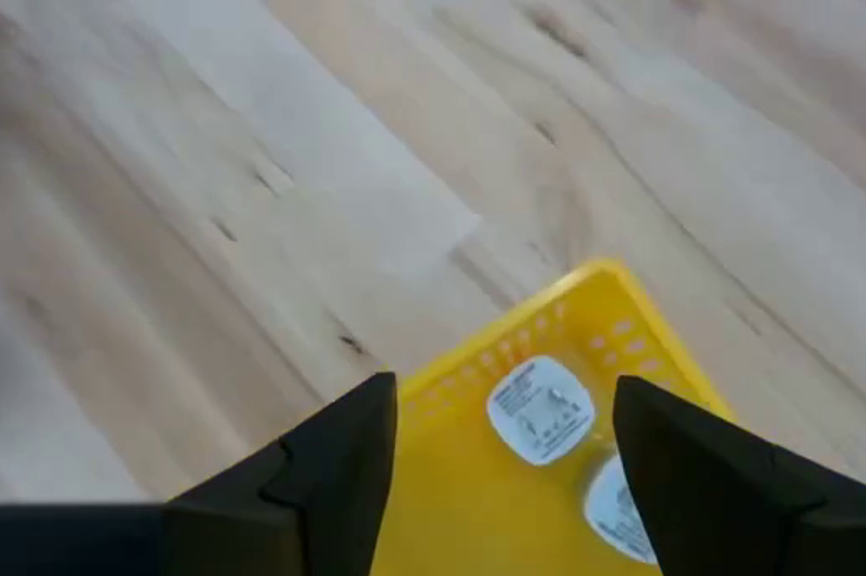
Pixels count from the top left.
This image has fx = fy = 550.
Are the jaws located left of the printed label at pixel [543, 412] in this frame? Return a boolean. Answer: true
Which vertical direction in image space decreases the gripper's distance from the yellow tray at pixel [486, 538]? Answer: down
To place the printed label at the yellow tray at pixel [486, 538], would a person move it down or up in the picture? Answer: down
